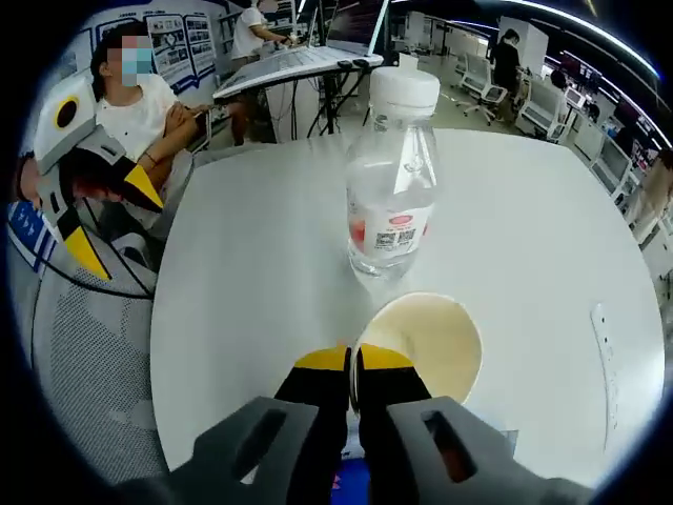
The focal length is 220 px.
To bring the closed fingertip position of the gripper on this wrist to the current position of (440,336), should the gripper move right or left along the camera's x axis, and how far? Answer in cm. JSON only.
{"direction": "right", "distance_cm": 4.0}

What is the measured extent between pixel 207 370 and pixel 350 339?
0.464 ft

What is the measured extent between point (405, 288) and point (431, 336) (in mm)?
93

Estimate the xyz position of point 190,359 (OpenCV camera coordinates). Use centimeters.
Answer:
(-15.4, 11.2, 16.0)

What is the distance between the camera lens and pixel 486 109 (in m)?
2.215

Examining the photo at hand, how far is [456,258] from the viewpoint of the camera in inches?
8.65

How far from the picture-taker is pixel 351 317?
0.189 m

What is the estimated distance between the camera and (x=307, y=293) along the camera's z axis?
20.3 centimetres

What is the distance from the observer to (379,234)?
0.421 ft

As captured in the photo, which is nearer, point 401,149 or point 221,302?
point 401,149

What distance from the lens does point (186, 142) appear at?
24.84 inches

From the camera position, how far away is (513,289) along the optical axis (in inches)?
7.62

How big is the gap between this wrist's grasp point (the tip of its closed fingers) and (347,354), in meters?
0.036

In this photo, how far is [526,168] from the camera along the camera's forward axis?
33.0cm

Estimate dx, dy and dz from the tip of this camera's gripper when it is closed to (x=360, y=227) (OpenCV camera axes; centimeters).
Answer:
(-0.3, -6.7, 0.6)

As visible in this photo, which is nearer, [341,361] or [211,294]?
[341,361]

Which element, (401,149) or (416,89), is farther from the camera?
(401,149)

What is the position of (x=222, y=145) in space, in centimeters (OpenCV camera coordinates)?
(-102.9, -83.7, 151.0)

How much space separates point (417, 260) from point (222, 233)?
23.2cm

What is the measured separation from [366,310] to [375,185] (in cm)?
12.2

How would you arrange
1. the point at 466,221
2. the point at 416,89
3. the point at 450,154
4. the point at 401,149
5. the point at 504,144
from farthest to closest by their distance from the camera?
the point at 504,144
the point at 450,154
the point at 466,221
the point at 401,149
the point at 416,89

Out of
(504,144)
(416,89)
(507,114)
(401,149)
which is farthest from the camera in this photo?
(507,114)

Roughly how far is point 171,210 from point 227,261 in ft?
2.063

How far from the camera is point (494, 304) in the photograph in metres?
0.187

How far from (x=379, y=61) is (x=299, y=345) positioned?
0.389m

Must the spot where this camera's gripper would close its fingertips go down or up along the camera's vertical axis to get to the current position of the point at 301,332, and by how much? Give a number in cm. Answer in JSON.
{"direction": "down", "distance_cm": 2.0}

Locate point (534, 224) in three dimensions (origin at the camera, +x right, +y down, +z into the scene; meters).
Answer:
(0.283, -0.033, 0.246)
